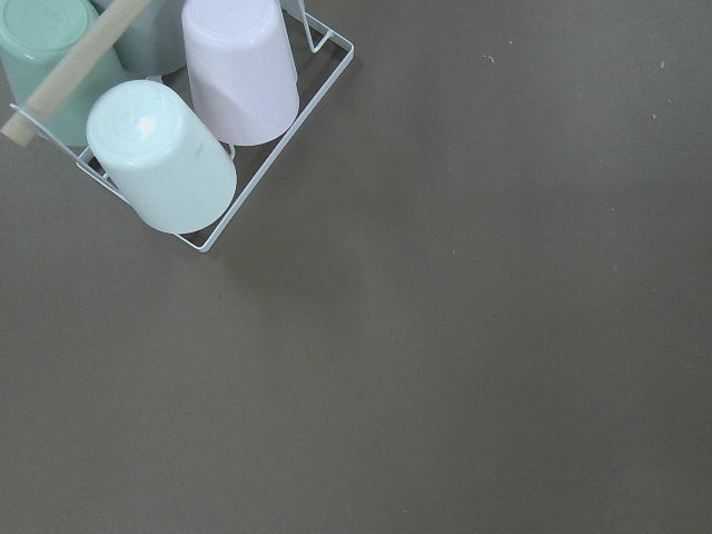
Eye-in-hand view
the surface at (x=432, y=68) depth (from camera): 48.0 cm
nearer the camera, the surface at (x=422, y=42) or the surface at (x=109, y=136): the surface at (x=109, y=136)
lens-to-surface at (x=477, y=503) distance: 41.8 cm
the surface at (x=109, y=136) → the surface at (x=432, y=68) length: 30.5 cm
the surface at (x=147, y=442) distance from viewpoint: 41.5 cm
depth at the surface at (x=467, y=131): 47.1 cm
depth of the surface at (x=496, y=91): 47.9 cm
